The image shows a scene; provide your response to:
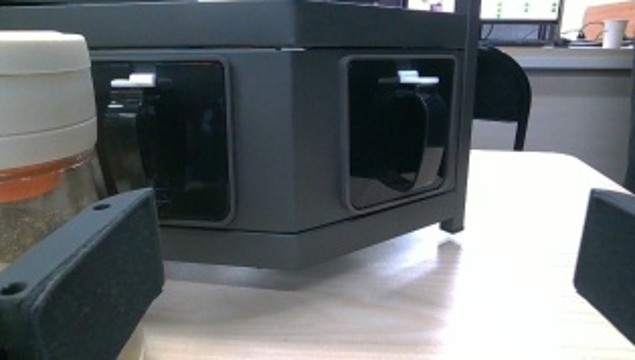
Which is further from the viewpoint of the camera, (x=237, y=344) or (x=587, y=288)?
(x=237, y=344)

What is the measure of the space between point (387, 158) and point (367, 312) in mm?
81

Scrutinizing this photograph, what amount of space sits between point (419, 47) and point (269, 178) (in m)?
0.109

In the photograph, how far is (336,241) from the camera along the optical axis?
0.230 meters

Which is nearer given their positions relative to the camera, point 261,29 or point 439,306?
point 261,29

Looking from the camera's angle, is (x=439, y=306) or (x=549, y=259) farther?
(x=549, y=259)

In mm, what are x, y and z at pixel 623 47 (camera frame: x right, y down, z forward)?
(1047, -453, 1467)

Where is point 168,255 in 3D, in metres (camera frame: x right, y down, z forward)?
(-0.078, 0.040, 0.234)

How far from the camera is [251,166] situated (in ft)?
0.691

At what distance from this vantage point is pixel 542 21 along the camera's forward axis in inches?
66.63

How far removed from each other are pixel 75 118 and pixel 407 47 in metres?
0.164

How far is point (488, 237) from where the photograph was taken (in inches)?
12.38

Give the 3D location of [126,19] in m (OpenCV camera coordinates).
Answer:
(-0.089, -0.075, 0.205)

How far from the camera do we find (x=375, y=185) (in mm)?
238

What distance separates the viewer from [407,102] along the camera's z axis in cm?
22.4

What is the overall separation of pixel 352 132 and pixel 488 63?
0.865 m

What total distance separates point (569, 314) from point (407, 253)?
0.100 metres

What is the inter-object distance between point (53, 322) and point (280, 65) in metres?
0.152

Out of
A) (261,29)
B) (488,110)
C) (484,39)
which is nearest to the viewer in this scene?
(261,29)

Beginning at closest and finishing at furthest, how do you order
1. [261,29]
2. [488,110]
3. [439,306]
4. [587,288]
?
[587,288] < [261,29] < [439,306] < [488,110]

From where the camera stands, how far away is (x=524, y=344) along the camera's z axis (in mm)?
198

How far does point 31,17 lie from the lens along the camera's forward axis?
0.211m

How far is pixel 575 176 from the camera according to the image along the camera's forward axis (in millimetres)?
464
